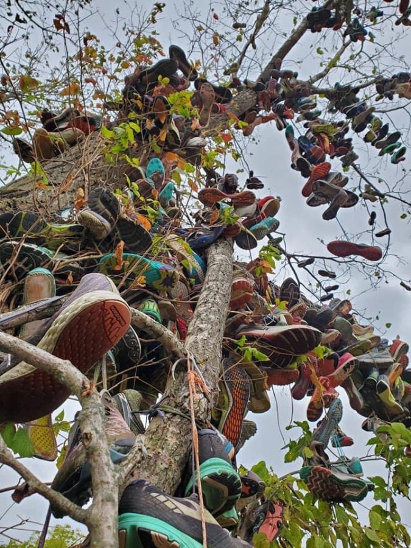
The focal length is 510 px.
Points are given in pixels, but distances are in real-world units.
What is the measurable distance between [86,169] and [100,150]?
165 mm

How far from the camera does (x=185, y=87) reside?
3943mm

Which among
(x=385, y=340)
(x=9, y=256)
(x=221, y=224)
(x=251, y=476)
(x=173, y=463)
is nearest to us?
(x=173, y=463)

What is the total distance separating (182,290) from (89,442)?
1730 millimetres

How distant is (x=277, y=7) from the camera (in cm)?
516

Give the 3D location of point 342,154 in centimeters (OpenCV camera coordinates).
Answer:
(122, -106, 450)

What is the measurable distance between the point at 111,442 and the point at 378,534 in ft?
4.40

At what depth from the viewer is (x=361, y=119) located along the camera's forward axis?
4461 mm

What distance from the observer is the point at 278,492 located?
2.03 metres

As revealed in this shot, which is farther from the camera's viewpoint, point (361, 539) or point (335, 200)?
point (335, 200)

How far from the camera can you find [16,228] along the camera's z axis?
2.15m

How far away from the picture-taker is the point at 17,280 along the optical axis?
1.96 meters

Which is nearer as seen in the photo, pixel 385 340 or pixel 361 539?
pixel 361 539

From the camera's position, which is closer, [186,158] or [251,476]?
[251,476]

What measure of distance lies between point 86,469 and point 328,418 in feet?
5.81

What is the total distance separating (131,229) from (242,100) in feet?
8.29

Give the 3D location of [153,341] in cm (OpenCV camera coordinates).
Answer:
(-21, 28, 210)

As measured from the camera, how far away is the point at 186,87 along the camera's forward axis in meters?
3.97

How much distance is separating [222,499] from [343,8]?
511 cm

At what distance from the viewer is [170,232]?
2535 millimetres

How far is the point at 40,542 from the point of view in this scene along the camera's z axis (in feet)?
2.68

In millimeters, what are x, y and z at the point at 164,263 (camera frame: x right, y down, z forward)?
(-184, -45, 2279)

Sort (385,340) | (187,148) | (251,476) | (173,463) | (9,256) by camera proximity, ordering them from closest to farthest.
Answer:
(173,463) < (251,476) < (9,256) < (187,148) < (385,340)
